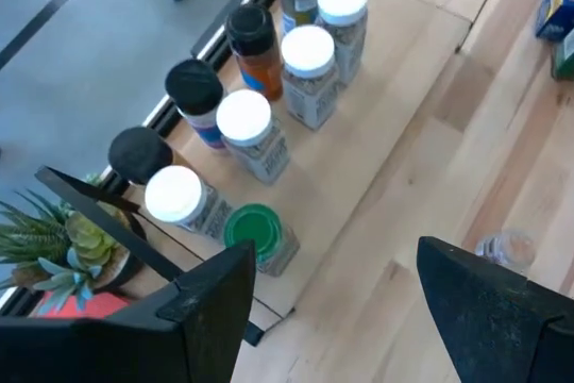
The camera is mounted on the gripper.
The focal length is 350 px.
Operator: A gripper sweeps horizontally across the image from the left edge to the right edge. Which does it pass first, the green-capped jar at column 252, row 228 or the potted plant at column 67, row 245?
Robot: the potted plant
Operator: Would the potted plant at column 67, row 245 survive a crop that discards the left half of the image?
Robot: no
